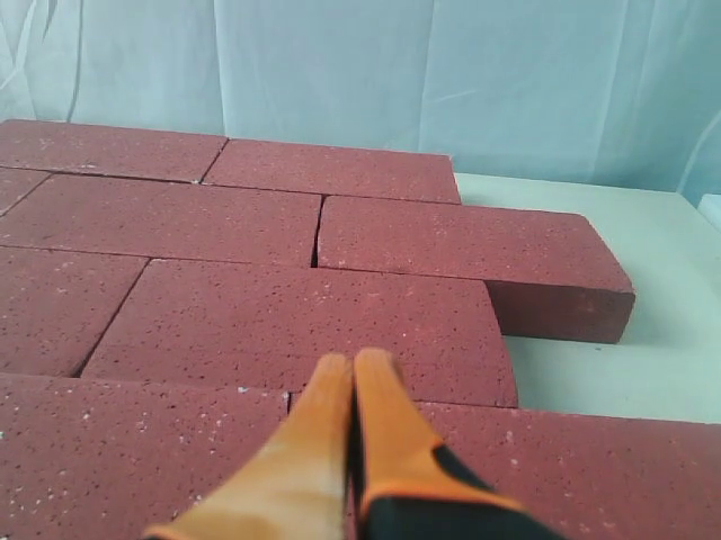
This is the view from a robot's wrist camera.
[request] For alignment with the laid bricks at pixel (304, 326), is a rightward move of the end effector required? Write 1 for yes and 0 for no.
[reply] 0
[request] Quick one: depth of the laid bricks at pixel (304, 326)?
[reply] about 34.0 cm
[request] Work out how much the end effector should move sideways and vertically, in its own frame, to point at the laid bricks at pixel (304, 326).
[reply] left by 3.0 cm / down by 9.3 cm
